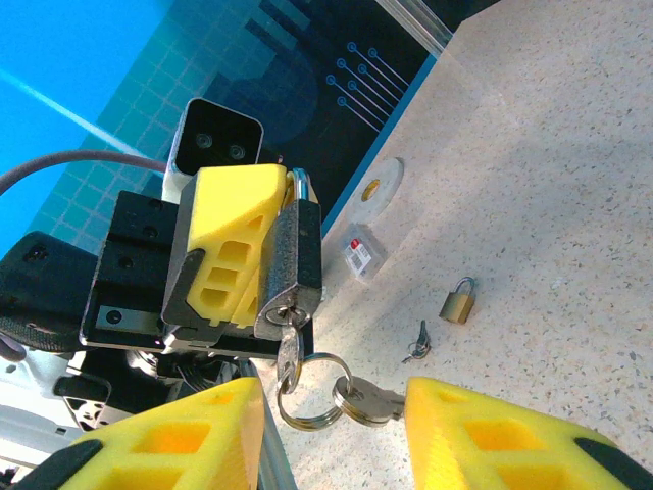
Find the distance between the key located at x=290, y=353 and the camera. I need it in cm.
10.4 cm
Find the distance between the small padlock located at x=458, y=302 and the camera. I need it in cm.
33.8 cm
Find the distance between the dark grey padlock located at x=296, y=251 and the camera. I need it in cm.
10.3 cm
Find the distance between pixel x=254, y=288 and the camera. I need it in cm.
14.9 cm
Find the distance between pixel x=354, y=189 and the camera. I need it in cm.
75.2 cm
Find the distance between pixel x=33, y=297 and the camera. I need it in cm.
20.9 cm
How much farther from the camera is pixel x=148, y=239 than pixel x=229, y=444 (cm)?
11.1 cm
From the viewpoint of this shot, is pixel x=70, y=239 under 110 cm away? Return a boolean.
True
